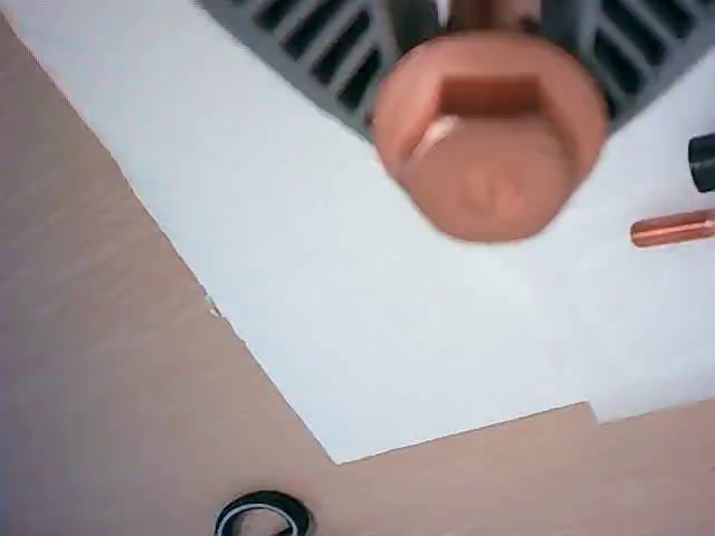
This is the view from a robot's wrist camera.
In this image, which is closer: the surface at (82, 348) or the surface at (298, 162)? The surface at (298, 162) is the nearer one.
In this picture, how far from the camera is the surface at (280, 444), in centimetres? It's about 30.5 centimeters away.
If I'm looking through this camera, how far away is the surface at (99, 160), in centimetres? 26.8 centimeters or so.
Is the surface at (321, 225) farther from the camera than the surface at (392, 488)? no
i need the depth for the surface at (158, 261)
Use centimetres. The depth is 28.7 centimeters.
